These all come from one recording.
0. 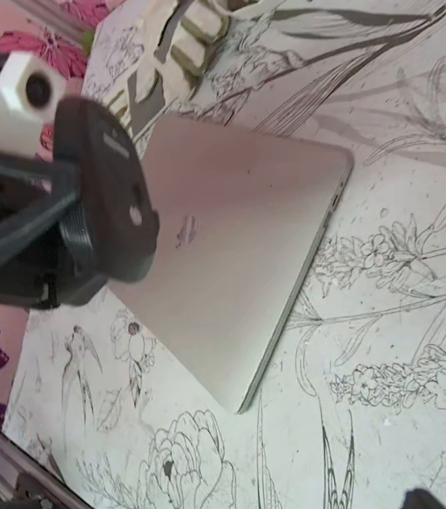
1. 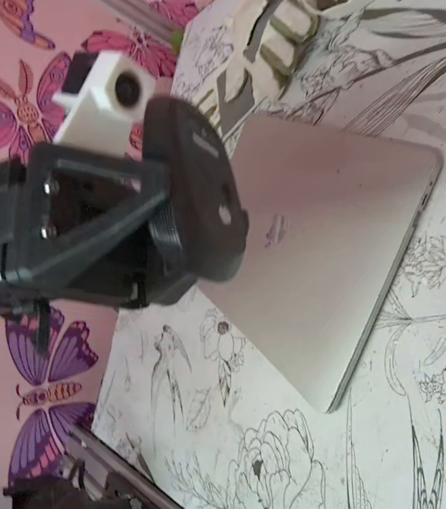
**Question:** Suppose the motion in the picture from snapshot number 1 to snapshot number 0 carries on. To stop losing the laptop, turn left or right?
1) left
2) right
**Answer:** 1

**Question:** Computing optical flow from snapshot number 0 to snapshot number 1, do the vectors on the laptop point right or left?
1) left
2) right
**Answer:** 2

